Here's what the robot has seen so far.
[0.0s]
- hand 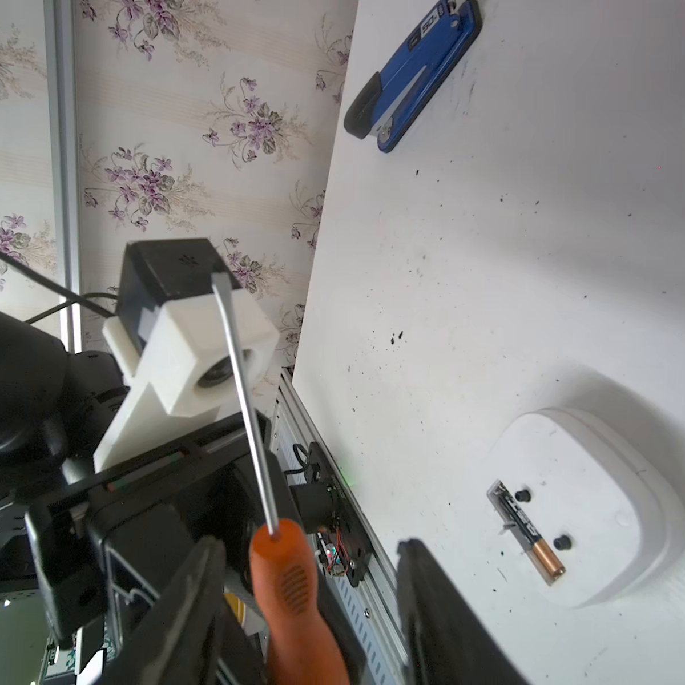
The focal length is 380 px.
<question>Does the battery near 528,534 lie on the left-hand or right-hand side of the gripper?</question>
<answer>Right</answer>
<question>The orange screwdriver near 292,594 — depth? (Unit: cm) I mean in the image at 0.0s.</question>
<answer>Approximately 10.6 cm</answer>
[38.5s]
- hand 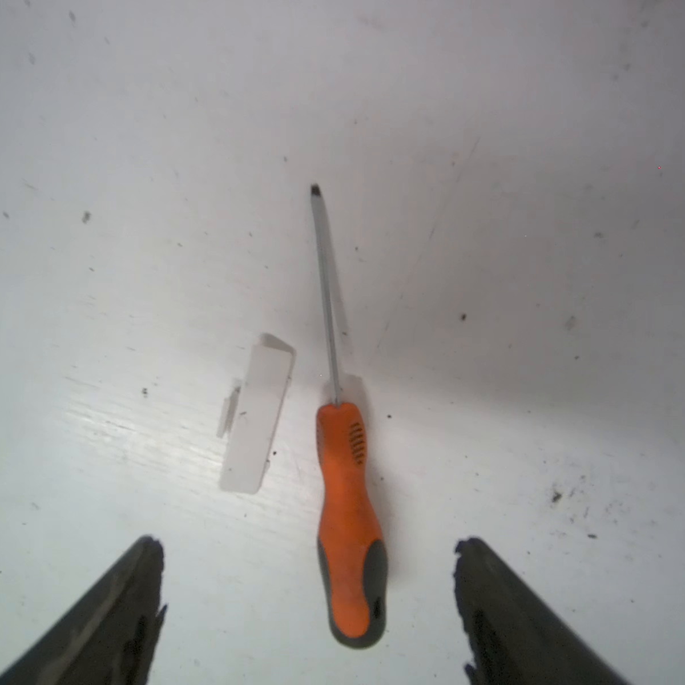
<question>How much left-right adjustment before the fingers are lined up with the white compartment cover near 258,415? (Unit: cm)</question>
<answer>Left 1.9 cm</answer>
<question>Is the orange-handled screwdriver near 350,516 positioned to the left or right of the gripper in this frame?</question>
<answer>Right</answer>
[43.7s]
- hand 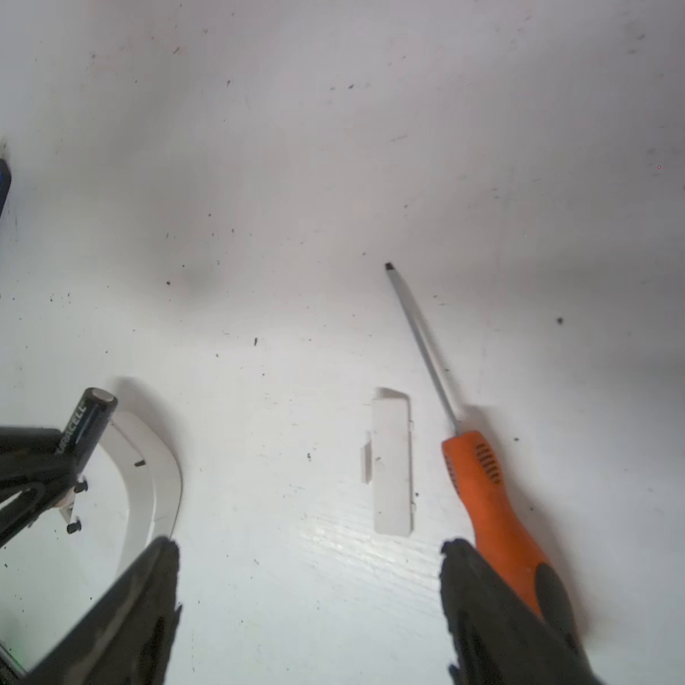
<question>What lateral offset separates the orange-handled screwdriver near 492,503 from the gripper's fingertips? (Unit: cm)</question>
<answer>Right 6.7 cm</answer>
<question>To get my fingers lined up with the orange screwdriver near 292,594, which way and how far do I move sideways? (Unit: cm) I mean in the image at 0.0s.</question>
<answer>Left 0.3 cm</answer>
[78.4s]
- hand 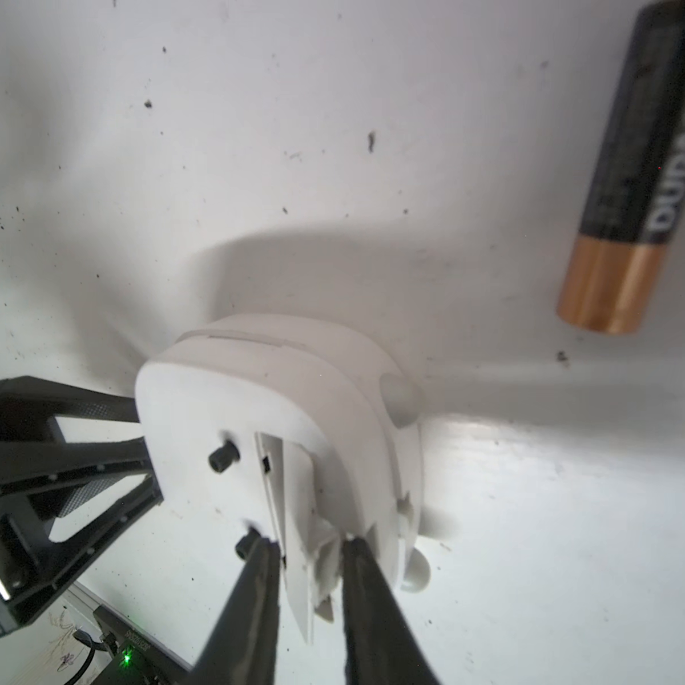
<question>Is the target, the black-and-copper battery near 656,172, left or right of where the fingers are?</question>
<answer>Right</answer>
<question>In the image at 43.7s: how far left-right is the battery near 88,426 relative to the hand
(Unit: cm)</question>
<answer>Left 9.2 cm</answer>
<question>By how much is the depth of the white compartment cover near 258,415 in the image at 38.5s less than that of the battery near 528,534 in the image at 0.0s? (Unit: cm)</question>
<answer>8.2 cm</answer>
